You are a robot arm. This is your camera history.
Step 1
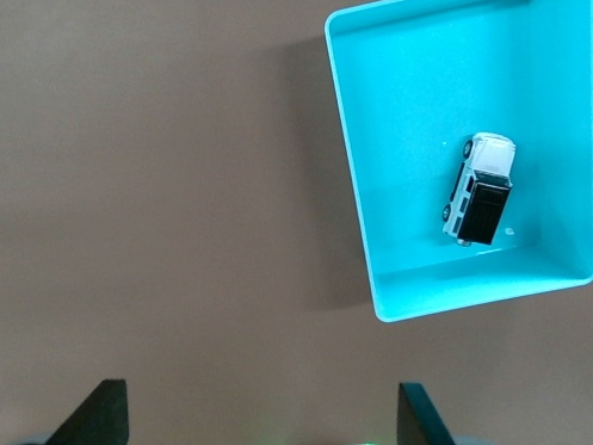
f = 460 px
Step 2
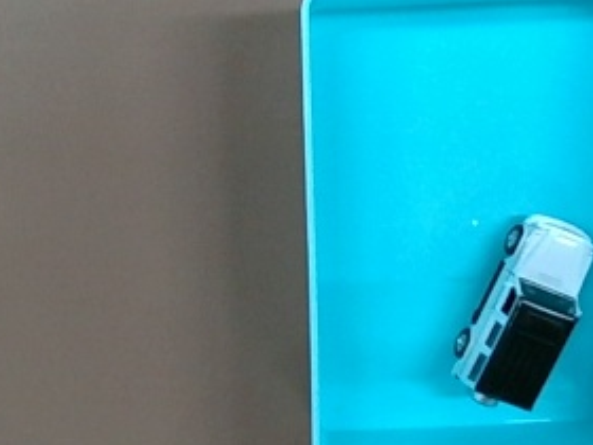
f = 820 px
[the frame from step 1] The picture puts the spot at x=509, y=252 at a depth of 58.4 centimetres.
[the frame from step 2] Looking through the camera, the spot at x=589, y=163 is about 57.5 centimetres away.
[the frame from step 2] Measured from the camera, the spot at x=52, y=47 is 52.8 centimetres away.
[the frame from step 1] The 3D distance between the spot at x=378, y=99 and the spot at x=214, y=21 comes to 20.3 centimetres.
